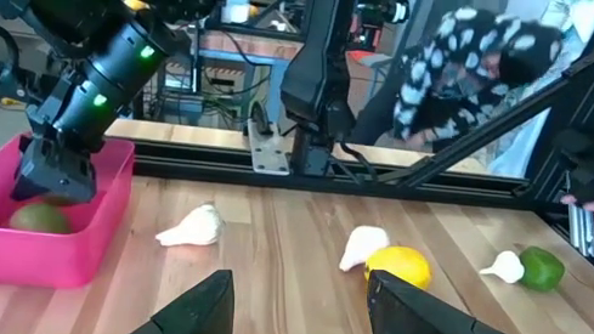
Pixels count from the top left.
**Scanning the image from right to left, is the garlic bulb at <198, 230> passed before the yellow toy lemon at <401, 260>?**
No.

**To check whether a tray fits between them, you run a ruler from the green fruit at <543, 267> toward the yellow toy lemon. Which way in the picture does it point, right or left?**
Left.

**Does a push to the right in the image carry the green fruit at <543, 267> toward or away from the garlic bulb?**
Away from.

